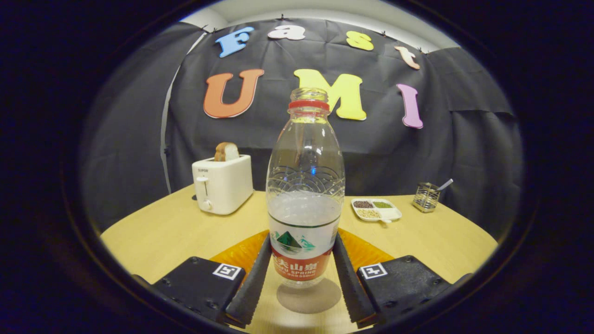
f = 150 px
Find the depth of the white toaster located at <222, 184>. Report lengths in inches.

It's about 14.3 in away.

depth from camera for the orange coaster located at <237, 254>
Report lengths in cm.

9.3 cm.

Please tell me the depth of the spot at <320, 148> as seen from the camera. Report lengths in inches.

Somewhere near 3.8 in.

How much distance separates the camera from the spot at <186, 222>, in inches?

That's 11.1 in.

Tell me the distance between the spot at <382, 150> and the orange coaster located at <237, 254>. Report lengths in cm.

That's roughly 72.6 cm.

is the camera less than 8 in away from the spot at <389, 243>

no

